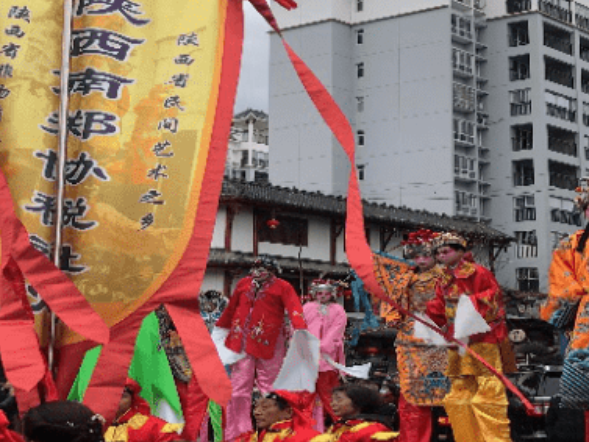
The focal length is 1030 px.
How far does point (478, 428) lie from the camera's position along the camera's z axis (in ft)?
25.6

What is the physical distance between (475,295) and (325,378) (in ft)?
6.68

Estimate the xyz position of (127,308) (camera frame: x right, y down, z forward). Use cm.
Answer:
(-82, 43, 510)

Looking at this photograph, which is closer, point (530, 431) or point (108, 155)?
point (108, 155)

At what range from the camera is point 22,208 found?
201 inches

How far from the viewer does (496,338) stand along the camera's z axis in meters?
8.03

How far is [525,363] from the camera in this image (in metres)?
24.2

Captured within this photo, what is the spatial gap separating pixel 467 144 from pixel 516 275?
676 centimetres

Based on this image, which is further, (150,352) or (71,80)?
(150,352)

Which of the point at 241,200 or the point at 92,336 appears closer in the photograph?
the point at 92,336

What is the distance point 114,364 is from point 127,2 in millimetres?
1964

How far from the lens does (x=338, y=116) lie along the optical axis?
590 centimetres

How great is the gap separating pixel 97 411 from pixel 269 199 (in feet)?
94.9

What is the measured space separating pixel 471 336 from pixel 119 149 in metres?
3.61

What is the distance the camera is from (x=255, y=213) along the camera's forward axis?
34.1 m

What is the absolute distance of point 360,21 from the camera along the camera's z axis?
52.2 m

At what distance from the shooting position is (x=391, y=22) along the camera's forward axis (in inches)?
2014

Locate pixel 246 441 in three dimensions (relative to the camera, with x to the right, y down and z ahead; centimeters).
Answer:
(-27, 125, 582)

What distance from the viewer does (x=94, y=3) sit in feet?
17.9

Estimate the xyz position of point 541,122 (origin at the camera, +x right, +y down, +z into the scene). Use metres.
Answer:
(12.07, -4.81, 49.93)

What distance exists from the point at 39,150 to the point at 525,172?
46666 mm

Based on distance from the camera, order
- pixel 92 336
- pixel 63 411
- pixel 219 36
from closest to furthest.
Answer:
1. pixel 63 411
2. pixel 92 336
3. pixel 219 36

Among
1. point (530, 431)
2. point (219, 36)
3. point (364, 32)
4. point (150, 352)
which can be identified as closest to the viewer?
point (219, 36)
